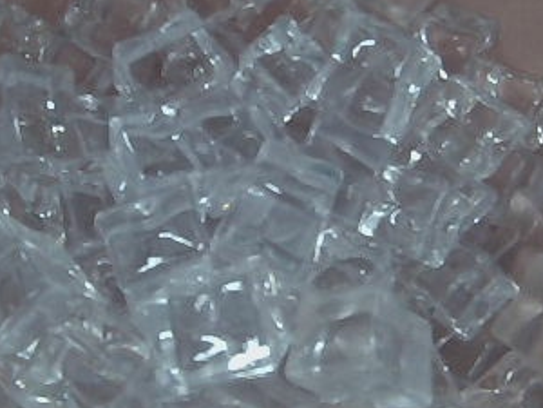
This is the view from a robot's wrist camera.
### Measure the surface at (100,193) to the surface at (406,26), straight line.
1. 0.466 m
2. 0.213 m
3. 1.018 m
4. 0.098 m
4. 0.098 m

### Checking: how far is the surface at (35,80) from my camera right now?
1. 0.062 m
2. 0.199 m
3. 0.135 m
4. 0.091 m
2. 0.199 m

### Need depth of the surface at (100,193) from the camera.
1. 0.303 m
2. 0.477 m
3. 0.193 m
4. 0.123 m
3. 0.193 m

### how about the surface at (228,11), is it farther than 0.35 m from the camera
1. Yes
2. No
2. No

### Is the surface at (15,176) nearer to the point the photo was taken from than the surface at (71,20)?
1. Yes
2. No
1. Yes

### From this vantage point, how far off is the surface at (514,263)?
1. 0.212 m
2. 0.102 m
1. 0.212 m

### Find the depth of the surface at (406,26).
1. 1.112 m
2. 0.509 m
3. 0.233 m
3. 0.233 m

